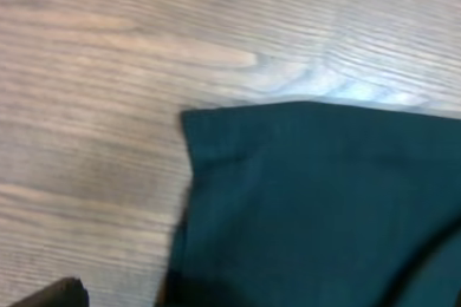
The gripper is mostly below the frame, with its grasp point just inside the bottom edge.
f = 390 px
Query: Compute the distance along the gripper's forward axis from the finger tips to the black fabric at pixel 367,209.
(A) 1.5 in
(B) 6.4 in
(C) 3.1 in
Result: (B)
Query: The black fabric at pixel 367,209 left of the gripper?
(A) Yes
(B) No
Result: (B)
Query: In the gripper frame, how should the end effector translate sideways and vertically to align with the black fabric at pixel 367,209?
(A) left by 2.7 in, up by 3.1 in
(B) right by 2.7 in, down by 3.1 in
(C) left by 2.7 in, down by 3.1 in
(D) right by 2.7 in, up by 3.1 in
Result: (B)
